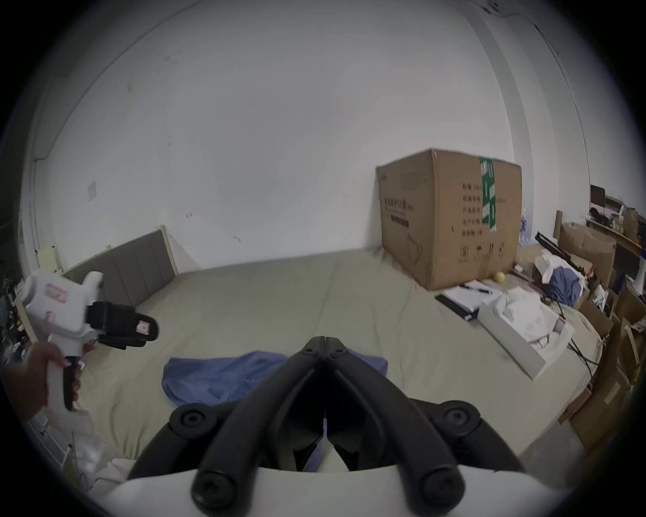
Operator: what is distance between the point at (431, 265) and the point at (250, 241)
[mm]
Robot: 1018
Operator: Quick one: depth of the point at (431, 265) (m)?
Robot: 0.611
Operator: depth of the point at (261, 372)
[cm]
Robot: 37.9
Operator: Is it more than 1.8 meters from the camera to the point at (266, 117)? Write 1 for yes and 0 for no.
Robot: 0
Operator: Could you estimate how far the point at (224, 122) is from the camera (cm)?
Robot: 88.9
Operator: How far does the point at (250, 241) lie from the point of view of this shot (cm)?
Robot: 116.0
